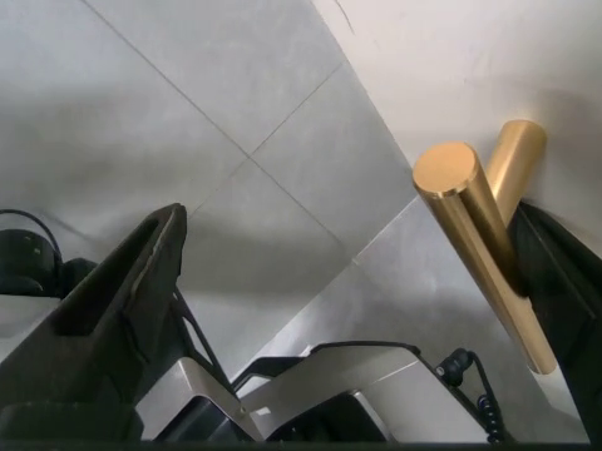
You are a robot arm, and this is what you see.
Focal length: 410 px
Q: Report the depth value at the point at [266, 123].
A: About 61.7 cm.
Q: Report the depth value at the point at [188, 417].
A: About 37.2 cm.
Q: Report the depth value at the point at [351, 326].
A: About 86.8 cm.
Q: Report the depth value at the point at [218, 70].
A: About 54.3 cm.
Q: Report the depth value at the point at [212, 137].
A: About 59.9 cm.
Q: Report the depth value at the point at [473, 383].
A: About 55.9 cm.
